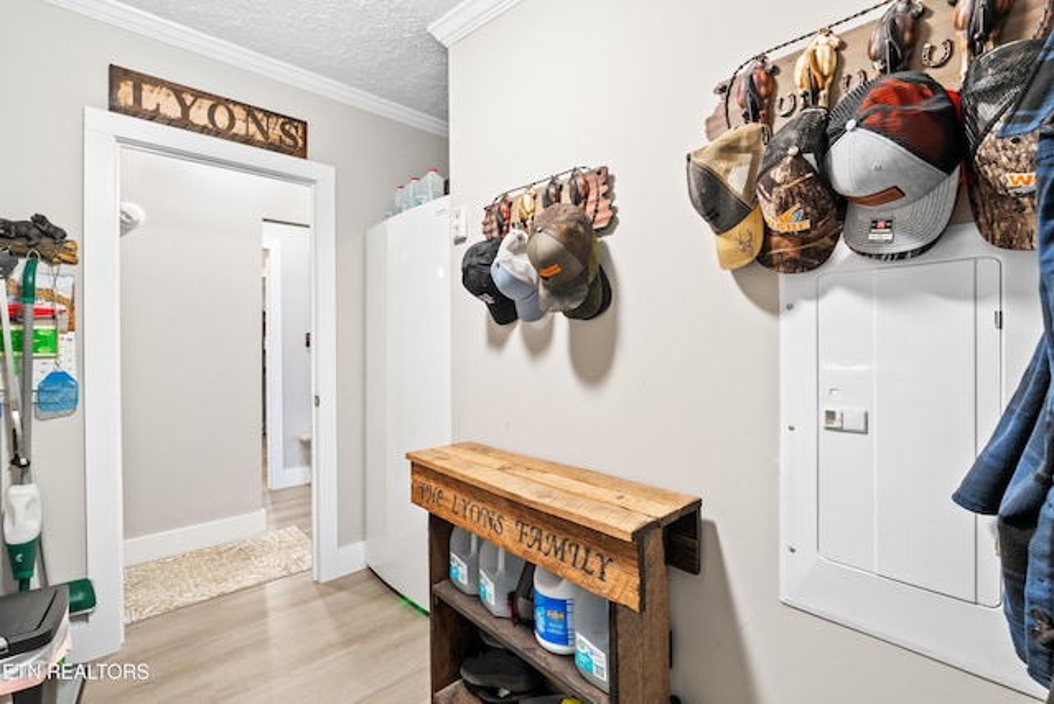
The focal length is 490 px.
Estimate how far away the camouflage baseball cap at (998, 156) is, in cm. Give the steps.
Opposite edges: (1011, 41), (1000, 248)
Physical size ≈ 31.0 cm
Size in pixels = √((1011 − 1000)² + (248 − 41)²) = 207 px
Depth = focal length × physical size / size in pixels = 490 × 31.0 / 207 = 73.4 cm
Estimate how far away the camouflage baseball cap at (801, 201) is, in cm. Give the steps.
Opposite edges: (800, 110), (805, 272)
Physical size ≈ 30.6 cm
Size in pixels = √((805 − 800)² + (272 − 110)²) = 162 px
Depth = focal length × physical size / size in pixels = 490 × 30.6 / 162 = 92.6 cm
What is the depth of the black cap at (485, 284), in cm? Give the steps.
Opposite edges: (481, 240), (500, 325)
Physical size ≈ 29.0 cm
Size in pixels = √((500 − 481)² + (325 − 240)²) = 87 px
Depth = focal length × physical size / size in pixels = 490 × 29.0 / 87 = 163.3 cm
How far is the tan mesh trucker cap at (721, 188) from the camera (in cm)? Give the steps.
Opposite edges: (731, 128), (727, 271)
Physical size ≈ 29.7 cm
Size in pixels = √((731 − 727)² + (271 − 128)²) = 143 px
Depth = focal length × physical size / size in pixels = 490 × 29.7 / 143 = 101.8 cm
